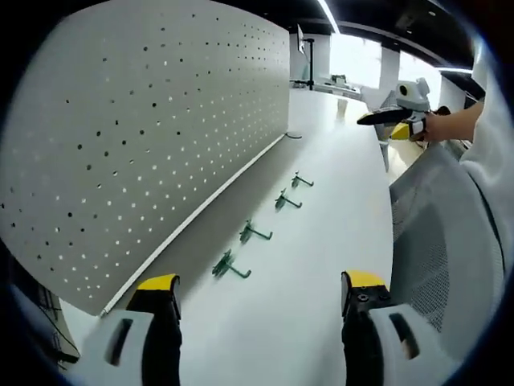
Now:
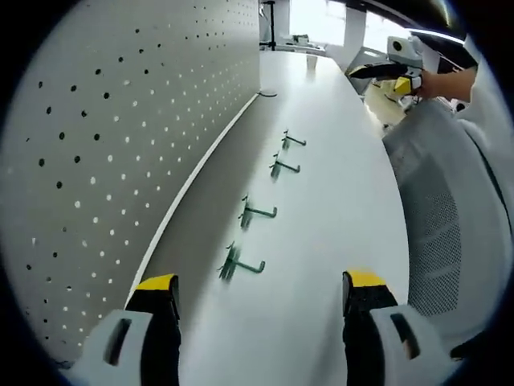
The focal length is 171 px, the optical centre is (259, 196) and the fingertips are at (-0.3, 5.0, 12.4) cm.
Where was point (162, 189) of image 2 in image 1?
[175, 209]
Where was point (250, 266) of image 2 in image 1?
[239, 271]
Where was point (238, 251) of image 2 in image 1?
[233, 258]
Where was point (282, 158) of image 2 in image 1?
[288, 195]
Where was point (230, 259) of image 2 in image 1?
[224, 262]
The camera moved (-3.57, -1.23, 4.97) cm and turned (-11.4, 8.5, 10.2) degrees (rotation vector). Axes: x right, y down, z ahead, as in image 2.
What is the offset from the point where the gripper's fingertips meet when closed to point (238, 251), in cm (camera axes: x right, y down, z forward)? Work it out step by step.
In image 1: (233, 258)
Lens distortion: too large to triangulate
Depth by eye ~ 19.0 cm
Right of the camera ~ -2.5 cm
Down from the camera ~ 6.4 cm
Offset = (right, down, depth) - fingertips = (-2.5, 6.4, 19.0) - (-0.3, 5.0, 12.4) = (-2.2, 1.4, 6.6) cm
Is that point where the fingertips would close? no
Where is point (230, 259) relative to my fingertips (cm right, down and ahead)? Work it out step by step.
In image 1: (224, 262)
Lens distortion: too large to triangulate
Depth by eye ~ 18.0 cm
Right of the camera ~ -3.2 cm
Down from the camera ~ 7.0 cm
Offset = (right, down, depth) - fingertips = (-3.2, 7.0, 18.0) - (-0.3, 5.0, 12.4) = (-2.9, 2.0, 5.6) cm
Is that point where the fingertips would close? no
